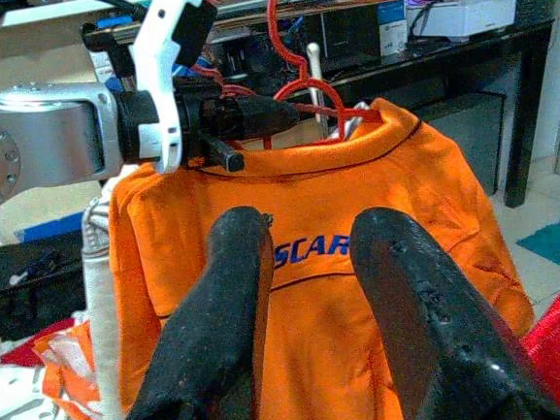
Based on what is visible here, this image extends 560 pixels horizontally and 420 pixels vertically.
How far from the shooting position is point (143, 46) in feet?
0.84

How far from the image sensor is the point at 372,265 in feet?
0.30

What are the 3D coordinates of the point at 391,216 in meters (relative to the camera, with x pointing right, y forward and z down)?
(0.026, 0.092, 0.002)

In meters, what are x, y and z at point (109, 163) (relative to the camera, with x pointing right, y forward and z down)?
(-0.110, 0.255, -0.030)

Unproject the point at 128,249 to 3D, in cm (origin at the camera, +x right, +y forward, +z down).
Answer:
(-12.4, 32.6, 3.2)

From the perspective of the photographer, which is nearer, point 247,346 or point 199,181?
point 247,346

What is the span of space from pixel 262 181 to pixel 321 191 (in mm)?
57

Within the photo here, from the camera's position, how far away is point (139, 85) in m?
0.27

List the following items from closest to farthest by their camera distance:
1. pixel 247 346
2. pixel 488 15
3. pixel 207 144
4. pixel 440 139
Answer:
pixel 247 346, pixel 207 144, pixel 440 139, pixel 488 15

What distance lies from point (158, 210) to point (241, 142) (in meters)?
0.09

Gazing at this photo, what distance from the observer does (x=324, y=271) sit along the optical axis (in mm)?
386

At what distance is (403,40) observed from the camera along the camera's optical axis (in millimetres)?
1034

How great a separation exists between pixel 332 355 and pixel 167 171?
0.839 ft

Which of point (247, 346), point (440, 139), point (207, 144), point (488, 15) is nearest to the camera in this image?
point (247, 346)

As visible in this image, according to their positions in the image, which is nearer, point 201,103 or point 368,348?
point 201,103

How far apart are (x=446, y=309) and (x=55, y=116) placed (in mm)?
233

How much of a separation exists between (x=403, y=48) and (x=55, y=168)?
1.01 m

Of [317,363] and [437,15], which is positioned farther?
[437,15]

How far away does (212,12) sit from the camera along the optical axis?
0.26 metres

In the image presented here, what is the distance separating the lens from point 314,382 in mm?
403

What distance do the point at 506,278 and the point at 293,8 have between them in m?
0.33

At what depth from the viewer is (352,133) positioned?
1.285 ft

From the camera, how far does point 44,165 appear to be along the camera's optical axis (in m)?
0.23
